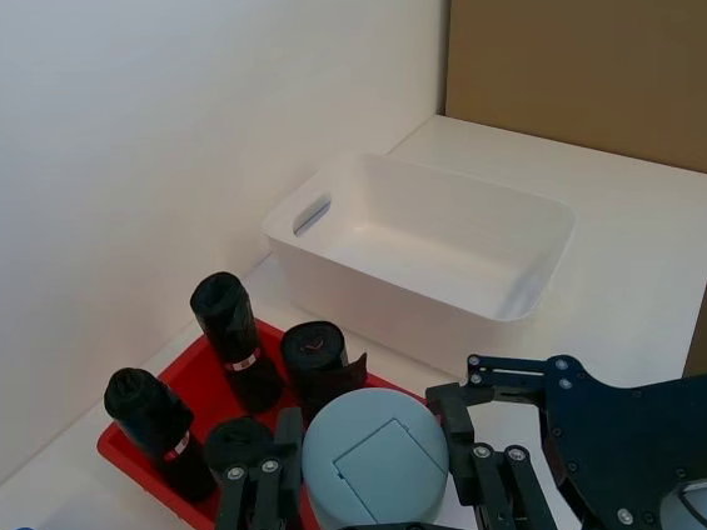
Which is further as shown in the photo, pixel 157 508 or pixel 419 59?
pixel 419 59

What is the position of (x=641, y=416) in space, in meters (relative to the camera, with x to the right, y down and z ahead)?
(0.126, 0.067, 0.215)

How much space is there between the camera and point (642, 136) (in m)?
0.770

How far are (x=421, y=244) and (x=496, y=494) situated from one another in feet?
1.721

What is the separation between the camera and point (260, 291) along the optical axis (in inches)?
24.96

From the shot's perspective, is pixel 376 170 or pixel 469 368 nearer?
pixel 469 368

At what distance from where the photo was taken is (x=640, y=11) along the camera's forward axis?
681 millimetres

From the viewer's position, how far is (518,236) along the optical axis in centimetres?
58.2

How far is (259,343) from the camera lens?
0.444 meters

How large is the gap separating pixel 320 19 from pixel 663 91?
51.3 cm

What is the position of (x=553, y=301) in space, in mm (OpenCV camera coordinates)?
(236, 44, 581)

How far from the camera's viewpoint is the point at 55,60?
1.246 feet

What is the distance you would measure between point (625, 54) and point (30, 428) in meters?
0.888

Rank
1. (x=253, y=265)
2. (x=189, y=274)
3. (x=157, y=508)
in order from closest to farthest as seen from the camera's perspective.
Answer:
(x=157, y=508) < (x=189, y=274) < (x=253, y=265)

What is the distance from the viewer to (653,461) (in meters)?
0.202

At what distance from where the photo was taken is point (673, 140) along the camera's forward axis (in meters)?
0.749

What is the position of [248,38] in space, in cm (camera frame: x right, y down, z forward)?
(-11.3, -24.5, 52.7)

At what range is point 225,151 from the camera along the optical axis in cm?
55.6

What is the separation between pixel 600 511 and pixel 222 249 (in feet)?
1.640

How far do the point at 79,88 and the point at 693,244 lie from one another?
0.717 metres

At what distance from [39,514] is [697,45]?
3.101 feet

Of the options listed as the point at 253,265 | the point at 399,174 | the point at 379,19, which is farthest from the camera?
the point at 379,19

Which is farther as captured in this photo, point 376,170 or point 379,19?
point 379,19
